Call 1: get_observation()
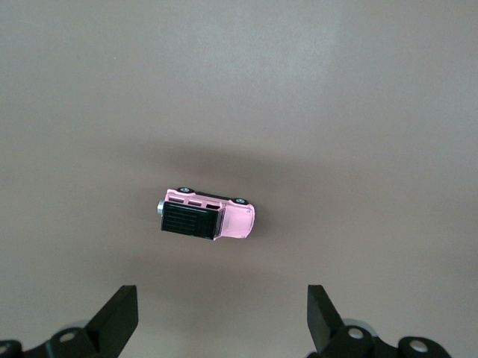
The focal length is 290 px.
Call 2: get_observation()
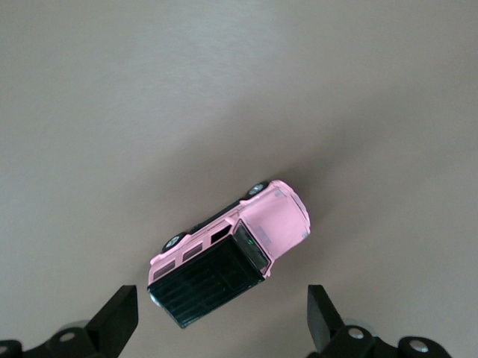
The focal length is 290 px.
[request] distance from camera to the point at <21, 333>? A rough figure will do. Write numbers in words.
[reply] Two hundred fifty-five millimetres
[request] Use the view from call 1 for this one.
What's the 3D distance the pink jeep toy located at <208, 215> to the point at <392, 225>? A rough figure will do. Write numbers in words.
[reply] Two hundred seventy-two millimetres
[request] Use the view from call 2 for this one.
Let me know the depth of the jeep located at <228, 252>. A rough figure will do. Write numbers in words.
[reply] One hundred ninety-three millimetres
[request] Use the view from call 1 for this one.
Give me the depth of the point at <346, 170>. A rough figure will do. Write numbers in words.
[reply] Four hundred four millimetres
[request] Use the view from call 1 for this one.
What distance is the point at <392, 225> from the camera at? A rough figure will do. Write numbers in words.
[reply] Four hundred twenty-six millimetres
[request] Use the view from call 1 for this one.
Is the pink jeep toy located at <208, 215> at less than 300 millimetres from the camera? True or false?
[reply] False
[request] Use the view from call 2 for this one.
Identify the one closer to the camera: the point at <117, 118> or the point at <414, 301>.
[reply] The point at <117, 118>
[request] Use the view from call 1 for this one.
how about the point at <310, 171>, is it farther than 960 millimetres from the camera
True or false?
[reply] False
